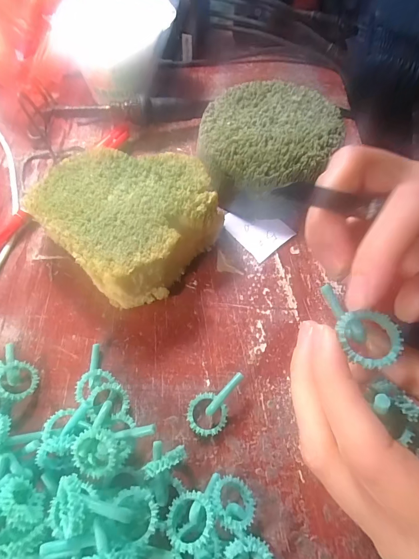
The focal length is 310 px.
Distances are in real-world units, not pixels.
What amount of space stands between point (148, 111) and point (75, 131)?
76 mm

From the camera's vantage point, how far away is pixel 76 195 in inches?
7.52

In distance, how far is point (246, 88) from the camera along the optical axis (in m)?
0.24

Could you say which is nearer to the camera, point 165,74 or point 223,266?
point 223,266

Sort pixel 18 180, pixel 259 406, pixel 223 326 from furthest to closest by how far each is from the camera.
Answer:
1. pixel 18 180
2. pixel 223 326
3. pixel 259 406

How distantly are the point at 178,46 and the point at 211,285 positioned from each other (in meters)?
0.26

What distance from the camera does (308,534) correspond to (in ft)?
0.47

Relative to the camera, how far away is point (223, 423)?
162 mm

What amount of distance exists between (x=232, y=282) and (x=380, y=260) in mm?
112

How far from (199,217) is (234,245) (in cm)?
4.3

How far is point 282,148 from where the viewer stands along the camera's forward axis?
0.20m

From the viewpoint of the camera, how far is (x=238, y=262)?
0.22 metres

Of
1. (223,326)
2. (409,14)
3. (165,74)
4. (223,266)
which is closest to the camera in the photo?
(223,326)

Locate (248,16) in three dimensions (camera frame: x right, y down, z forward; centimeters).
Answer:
(4.0, -26.7, 31.7)

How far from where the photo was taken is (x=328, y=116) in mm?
222

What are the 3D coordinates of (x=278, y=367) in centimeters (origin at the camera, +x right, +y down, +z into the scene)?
(4.0, 5.1, 18.0)

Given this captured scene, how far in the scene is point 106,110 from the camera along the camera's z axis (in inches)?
9.86

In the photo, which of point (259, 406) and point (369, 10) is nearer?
point (259, 406)

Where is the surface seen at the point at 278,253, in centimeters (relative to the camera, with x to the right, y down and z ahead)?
(4.8, -1.8, 21.9)

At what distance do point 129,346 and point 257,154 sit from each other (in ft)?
0.48

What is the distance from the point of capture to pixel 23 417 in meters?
0.17

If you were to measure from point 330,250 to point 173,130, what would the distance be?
218mm

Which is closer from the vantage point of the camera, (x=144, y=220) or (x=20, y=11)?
(x=144, y=220)
